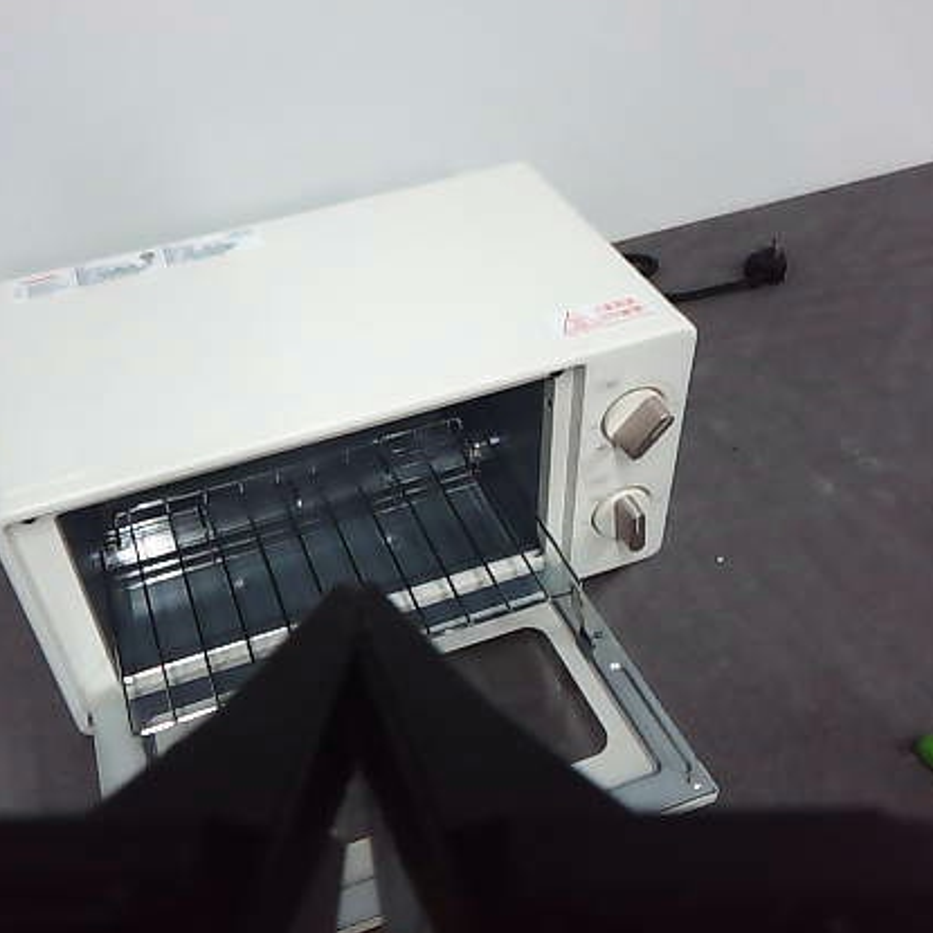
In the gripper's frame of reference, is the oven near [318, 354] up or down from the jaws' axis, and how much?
down: 8.4 centimeters
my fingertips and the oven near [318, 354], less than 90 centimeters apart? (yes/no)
yes
